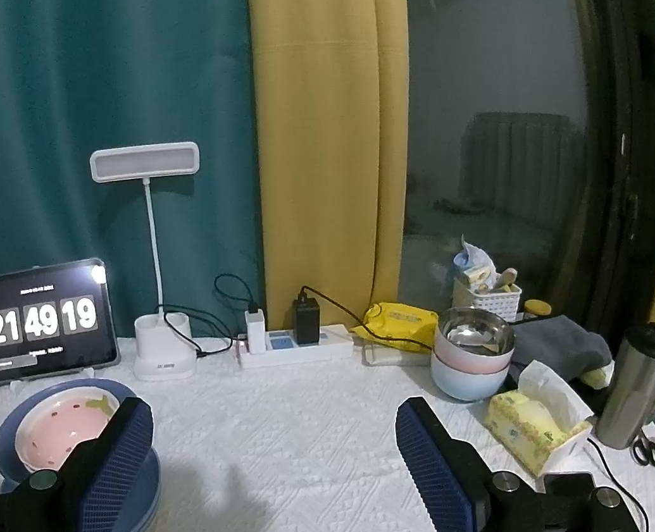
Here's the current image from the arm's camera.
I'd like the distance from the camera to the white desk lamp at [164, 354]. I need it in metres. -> 0.573 metres
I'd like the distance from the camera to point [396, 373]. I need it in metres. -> 0.589 metres
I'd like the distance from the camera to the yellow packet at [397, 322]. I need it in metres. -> 0.622 metres
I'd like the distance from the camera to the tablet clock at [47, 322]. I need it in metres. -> 0.503 metres
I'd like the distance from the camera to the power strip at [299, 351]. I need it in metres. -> 0.611 metres
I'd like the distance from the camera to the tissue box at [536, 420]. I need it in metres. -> 0.390 metres
